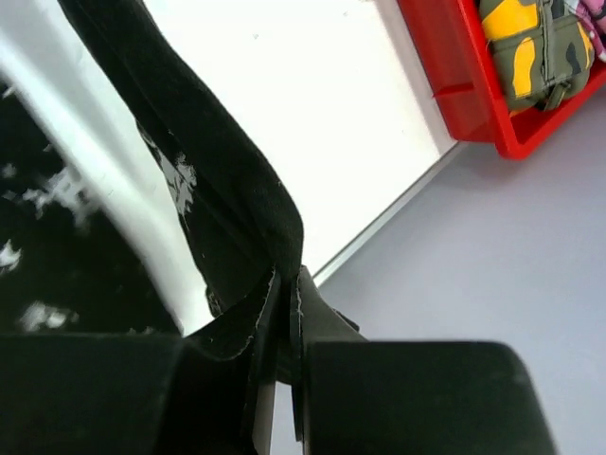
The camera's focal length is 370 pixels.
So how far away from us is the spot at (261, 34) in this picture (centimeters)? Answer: 28.3 cm
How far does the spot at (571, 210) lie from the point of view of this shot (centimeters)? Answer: 28.2 cm
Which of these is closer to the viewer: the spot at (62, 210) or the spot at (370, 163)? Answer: the spot at (62, 210)
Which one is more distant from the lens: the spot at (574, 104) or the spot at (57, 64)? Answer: the spot at (574, 104)
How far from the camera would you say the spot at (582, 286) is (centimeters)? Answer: 23.4 cm
